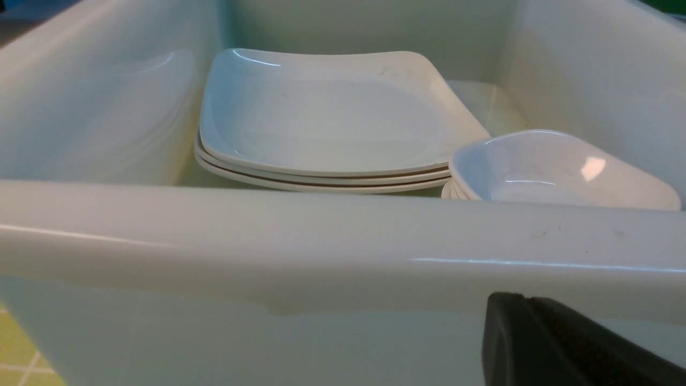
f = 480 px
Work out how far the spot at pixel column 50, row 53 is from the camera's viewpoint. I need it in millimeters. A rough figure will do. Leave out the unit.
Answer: 229
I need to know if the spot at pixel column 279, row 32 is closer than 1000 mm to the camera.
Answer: Yes.
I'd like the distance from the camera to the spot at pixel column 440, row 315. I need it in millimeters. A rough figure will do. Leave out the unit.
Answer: 130
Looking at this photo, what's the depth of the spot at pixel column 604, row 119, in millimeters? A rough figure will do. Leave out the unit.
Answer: 376
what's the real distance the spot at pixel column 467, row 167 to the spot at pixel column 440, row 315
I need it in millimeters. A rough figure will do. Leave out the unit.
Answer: 202
